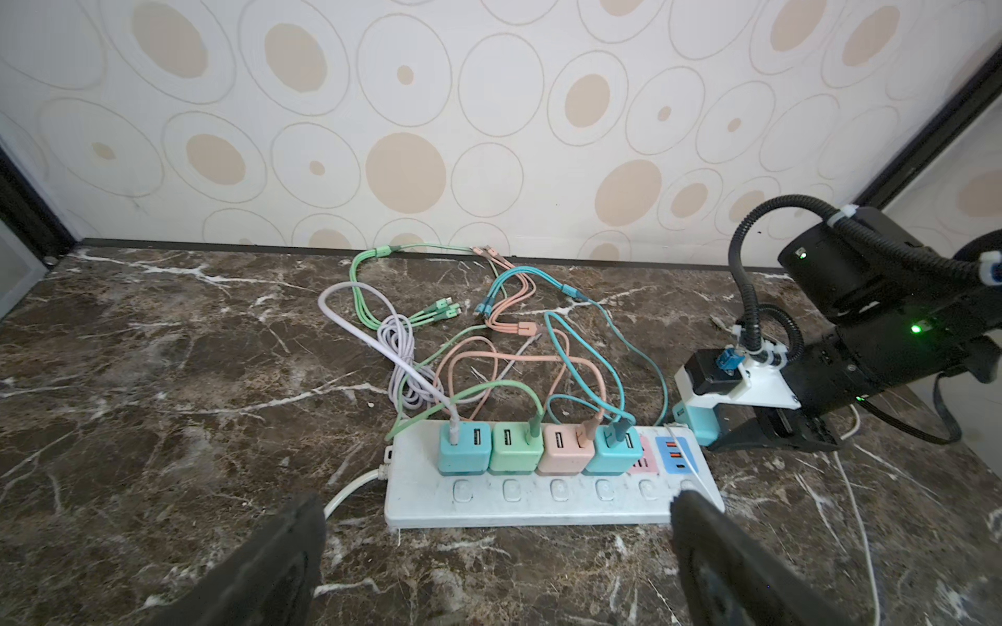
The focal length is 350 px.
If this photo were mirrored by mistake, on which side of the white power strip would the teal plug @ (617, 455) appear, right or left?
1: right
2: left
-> 2
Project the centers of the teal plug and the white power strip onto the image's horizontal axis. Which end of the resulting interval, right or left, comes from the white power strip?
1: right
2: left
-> 2
